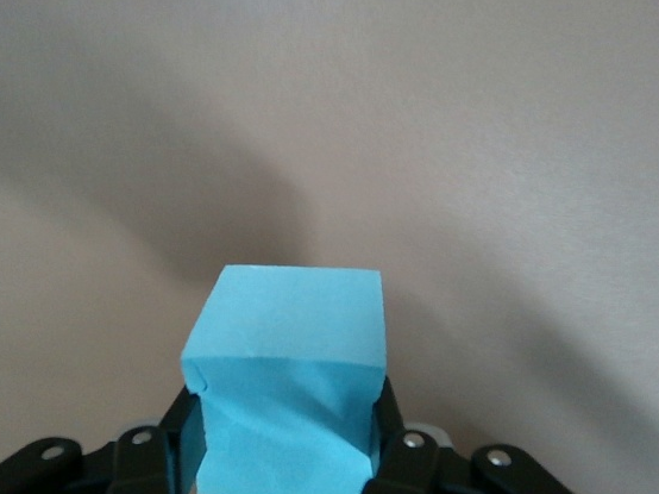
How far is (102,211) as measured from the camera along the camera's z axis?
10.10 inches

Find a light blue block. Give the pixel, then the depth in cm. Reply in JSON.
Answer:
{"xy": [286, 381], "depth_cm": 12.9}

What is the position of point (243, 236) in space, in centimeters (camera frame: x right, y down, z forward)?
(-4.9, -0.6, 25.9)

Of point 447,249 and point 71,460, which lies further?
point 447,249

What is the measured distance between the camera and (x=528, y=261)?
0.846ft

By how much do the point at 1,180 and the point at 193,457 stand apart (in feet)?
0.698

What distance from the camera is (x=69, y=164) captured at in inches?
9.81

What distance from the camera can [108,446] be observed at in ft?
0.388

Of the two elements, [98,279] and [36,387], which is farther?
[36,387]

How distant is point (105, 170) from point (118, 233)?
0.119 feet

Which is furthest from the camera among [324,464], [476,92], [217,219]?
[217,219]

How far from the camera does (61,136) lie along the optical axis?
24.4 centimetres

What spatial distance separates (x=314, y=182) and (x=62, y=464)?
6.94 inches

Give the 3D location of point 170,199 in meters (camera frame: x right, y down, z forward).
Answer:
(-0.088, -0.027, 0.253)

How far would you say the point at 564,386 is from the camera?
0.281 meters

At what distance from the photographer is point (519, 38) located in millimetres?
224

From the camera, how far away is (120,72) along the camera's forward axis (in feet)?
0.766

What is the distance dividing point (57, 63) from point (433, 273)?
0.755 ft
